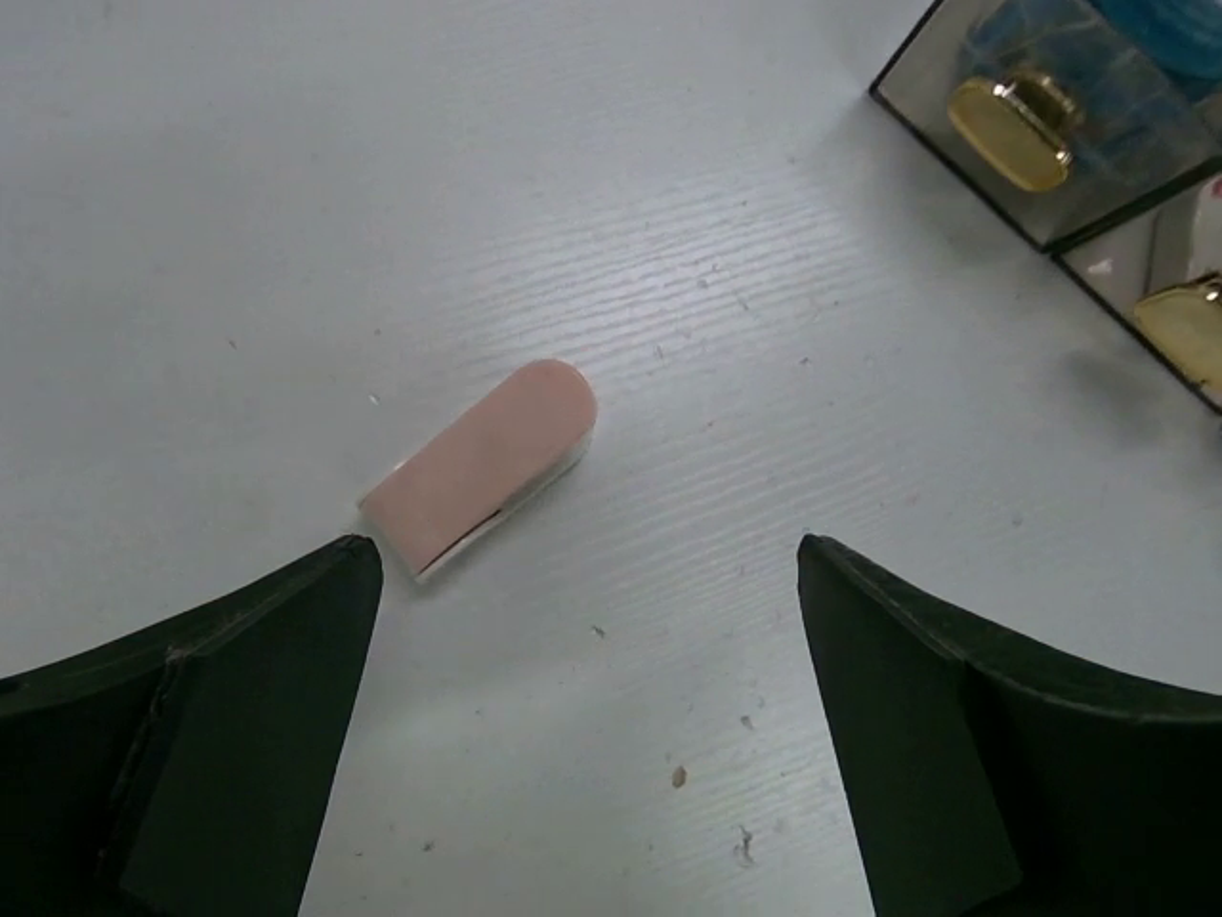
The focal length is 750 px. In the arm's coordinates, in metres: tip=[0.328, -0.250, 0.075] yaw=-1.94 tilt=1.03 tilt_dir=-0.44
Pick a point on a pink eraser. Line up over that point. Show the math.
Pink eraser: pixel (516, 440)
Spot straight below the gripper: (570, 557)
Offset right in the image: about -0.015 m
Offset up in the image: about 0.027 m
Image right, in the arm's axes = (cos(yaw), sin(yaw)) = (cos(-1.94), sin(-1.94)) = (-0.361, -0.933)
Image up, in the arm's axes = (-sin(yaw), cos(yaw)) = (0.933, -0.361)
Move = offset right * image right + offset up * image up = -0.015 * (-0.361, -0.933) + 0.027 * (0.933, -0.361) = (0.031, 0.004) m
Target = tip + move = (0.328, -0.250) + (0.031, 0.004) = (0.359, -0.246) m
Distance to move = sqrt(0.031^2 + 0.004^2) = 0.031 m
Already lined up (within 0.02 m)? 0.031 >= 0.02, so no
